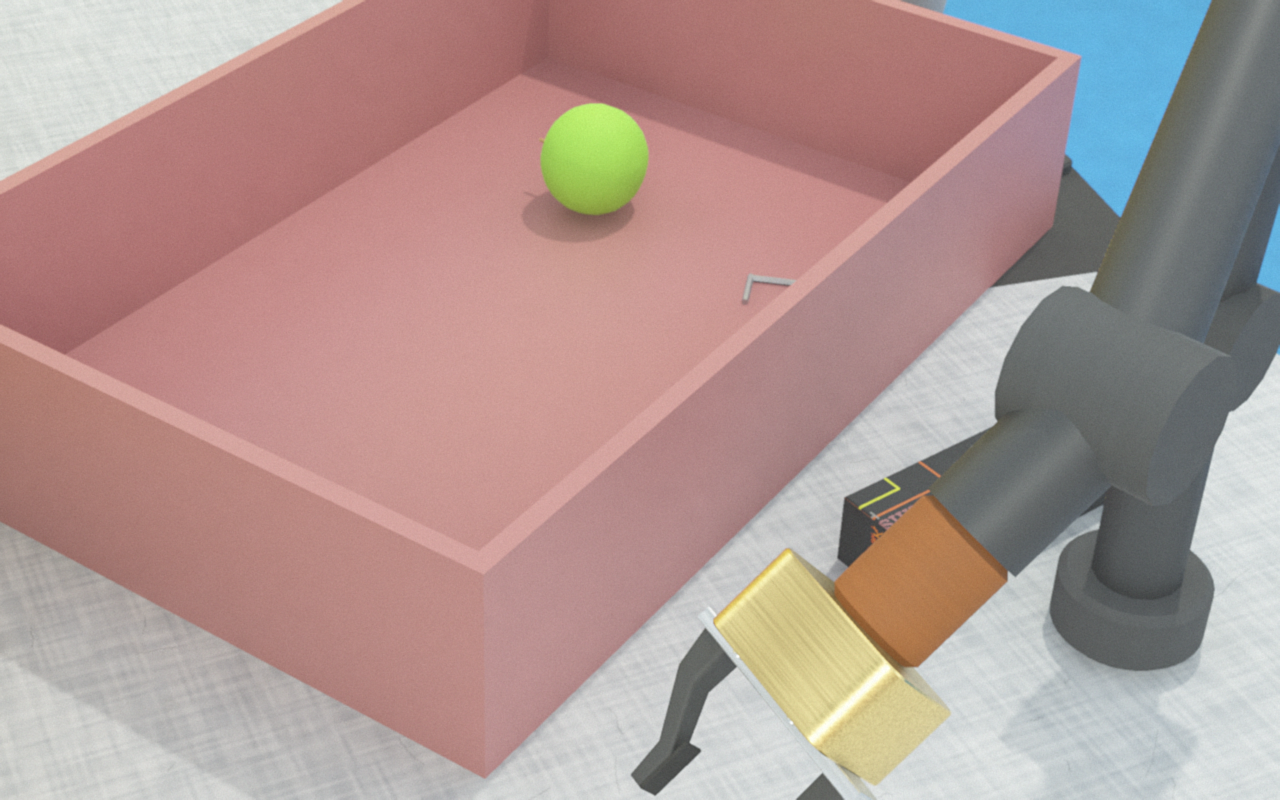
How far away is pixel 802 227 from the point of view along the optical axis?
1.363 meters

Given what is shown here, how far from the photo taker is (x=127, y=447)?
1005mm

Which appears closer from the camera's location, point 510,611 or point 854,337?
point 510,611

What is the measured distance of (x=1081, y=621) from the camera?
1.038 meters

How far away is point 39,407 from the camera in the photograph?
1.031 meters

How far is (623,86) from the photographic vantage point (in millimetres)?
1509

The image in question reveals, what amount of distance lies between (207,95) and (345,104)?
5.17 inches

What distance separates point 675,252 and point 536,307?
0.106 metres

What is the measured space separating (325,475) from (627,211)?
1.058 ft

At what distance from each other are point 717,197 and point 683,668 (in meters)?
0.638

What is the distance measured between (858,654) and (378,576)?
0.278m

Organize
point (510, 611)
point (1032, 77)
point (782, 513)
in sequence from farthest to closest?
point (1032, 77), point (782, 513), point (510, 611)

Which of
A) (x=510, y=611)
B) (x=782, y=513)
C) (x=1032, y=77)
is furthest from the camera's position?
(x=1032, y=77)

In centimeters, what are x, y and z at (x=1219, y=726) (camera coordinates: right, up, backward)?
(27.2, -15.3, -101.4)

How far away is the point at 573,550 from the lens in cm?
96.3

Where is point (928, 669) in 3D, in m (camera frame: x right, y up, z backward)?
(0.139, -0.130, -1.039)

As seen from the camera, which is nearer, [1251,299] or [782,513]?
[1251,299]

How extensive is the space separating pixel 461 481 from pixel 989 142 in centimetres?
36.0

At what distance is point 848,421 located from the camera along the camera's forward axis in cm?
119.7

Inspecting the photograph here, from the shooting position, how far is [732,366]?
1038 mm

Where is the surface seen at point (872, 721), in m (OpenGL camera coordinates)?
(0.080, -0.110, -0.740)

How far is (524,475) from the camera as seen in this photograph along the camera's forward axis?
1.146 metres

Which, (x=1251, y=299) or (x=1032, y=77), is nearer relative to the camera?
(x=1251, y=299)
